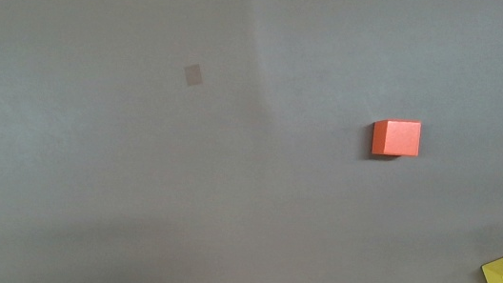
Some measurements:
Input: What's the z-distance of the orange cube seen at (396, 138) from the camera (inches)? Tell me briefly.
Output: The camera is separated from the orange cube seen at (396, 138) by 20.3 inches.
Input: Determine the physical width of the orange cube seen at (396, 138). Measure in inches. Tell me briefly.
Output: To fit around the orange cube seen at (396, 138), the fingers should spread 2.6 inches.
